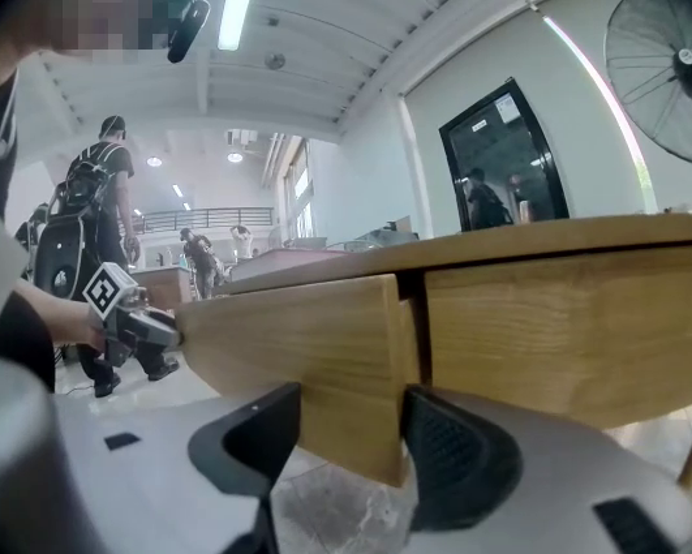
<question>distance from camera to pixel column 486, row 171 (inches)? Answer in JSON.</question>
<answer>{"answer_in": 21.8}</answer>
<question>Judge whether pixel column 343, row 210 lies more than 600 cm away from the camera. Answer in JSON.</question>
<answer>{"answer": false}</answer>
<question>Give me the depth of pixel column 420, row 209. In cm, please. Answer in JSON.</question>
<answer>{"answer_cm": 176.2}</answer>
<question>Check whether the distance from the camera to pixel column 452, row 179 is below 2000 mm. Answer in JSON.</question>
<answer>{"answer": true}</answer>
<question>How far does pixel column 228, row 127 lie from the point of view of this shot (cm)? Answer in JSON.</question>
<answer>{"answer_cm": 201.7}</answer>
